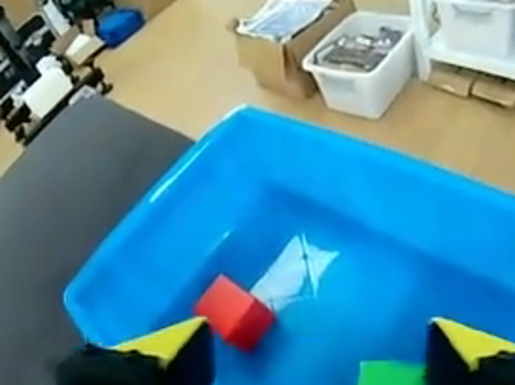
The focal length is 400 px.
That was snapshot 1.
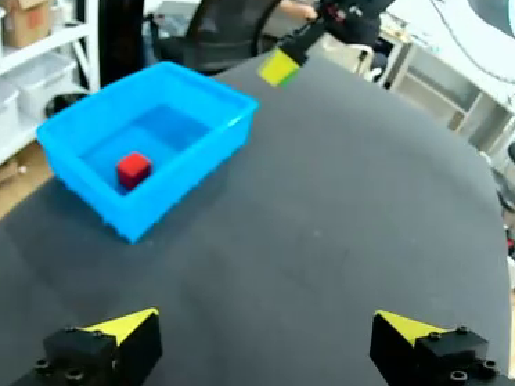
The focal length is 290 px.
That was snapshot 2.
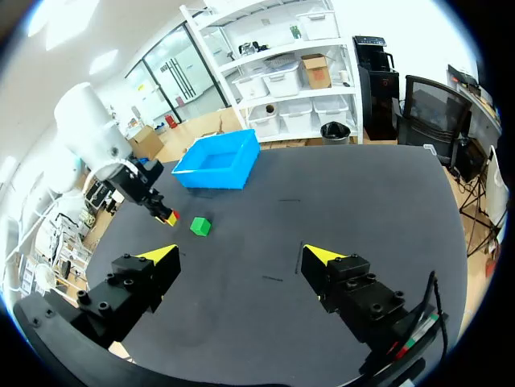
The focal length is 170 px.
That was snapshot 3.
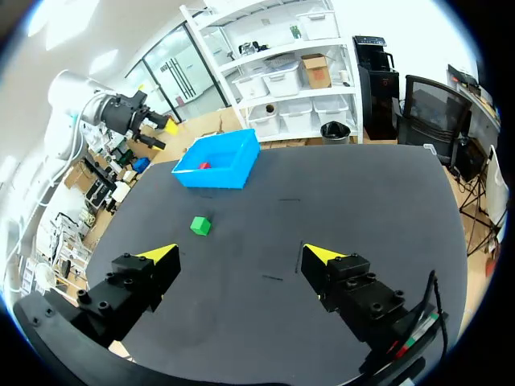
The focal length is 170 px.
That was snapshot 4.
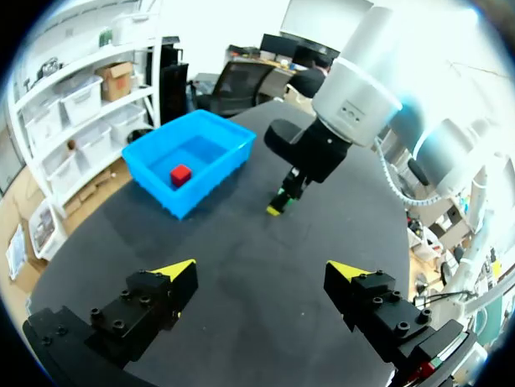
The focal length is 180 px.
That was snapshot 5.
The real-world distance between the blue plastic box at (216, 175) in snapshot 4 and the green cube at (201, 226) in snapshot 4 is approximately 12.8 cm.
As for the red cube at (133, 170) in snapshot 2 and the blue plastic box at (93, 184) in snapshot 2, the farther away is the red cube.
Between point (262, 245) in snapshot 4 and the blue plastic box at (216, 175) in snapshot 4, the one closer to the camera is point (262, 245) in snapshot 4.
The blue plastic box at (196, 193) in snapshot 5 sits 27.6 cm from the camera.
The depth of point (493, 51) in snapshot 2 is 188.6 cm.
